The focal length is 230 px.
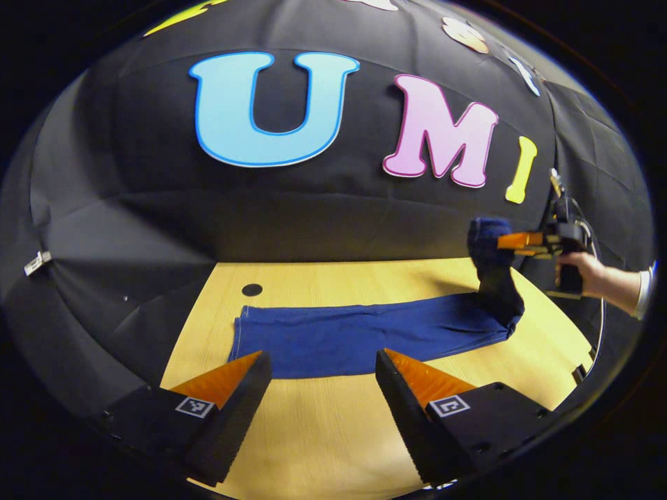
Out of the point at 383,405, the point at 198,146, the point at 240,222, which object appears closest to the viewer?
the point at 383,405

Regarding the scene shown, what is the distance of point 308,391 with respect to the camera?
0.967 ft

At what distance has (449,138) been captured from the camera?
444 mm

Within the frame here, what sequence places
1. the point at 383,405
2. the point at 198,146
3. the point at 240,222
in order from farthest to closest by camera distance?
1. the point at 240,222
2. the point at 198,146
3. the point at 383,405

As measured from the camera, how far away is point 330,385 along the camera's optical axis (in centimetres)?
30.9

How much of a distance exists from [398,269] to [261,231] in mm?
423

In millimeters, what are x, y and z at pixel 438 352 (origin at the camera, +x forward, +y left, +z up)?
(377, -221, -238)

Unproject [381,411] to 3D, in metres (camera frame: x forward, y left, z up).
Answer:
(0.260, -0.080, -0.292)

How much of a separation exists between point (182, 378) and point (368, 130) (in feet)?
2.229

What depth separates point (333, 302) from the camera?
0.518 m

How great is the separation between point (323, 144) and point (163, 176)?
0.390m

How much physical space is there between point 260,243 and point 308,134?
0.335 meters

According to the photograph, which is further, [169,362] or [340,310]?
[340,310]

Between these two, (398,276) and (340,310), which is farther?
(398,276)

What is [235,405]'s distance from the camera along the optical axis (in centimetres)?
7.3

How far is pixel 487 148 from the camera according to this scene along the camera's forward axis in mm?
469

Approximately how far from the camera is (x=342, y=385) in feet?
1.022

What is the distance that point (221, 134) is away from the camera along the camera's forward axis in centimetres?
36.2

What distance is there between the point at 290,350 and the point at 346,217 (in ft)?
1.229

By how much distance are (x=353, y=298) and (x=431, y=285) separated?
0.251 m

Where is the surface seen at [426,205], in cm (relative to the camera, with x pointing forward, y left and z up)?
(56.5, -25.9, 14.1)

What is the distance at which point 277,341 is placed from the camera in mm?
389
